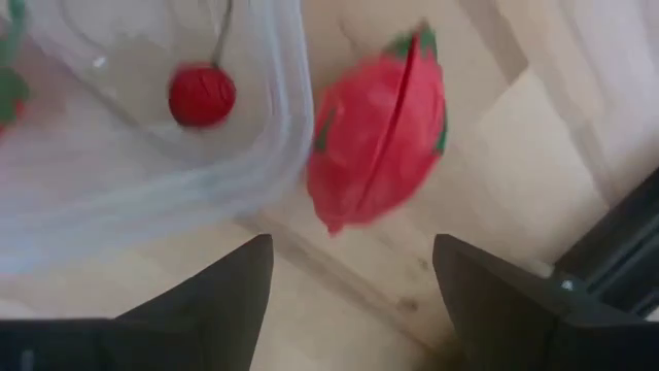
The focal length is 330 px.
My fingers reach the red fruit near (202, 88) once I move six centimetres left, five centimetres up and three centimetres forward.
